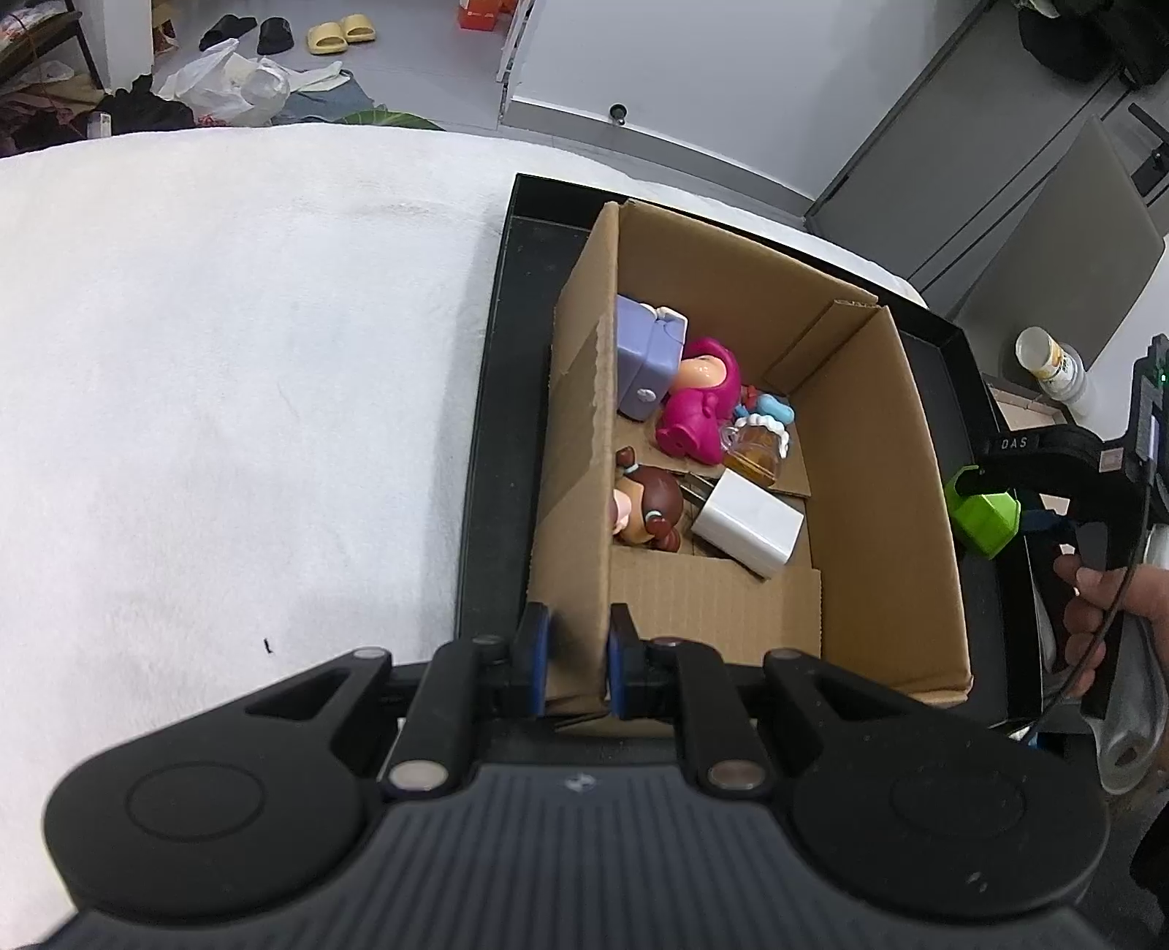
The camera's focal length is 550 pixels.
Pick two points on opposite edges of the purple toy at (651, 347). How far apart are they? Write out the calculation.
Actual size: about 5.4 cm
Edges: (651, 306), (651, 414)
Size in the image = 414 - 306 = 108 px
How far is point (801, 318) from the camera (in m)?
0.265
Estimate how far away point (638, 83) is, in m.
1.055
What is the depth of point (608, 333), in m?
0.174
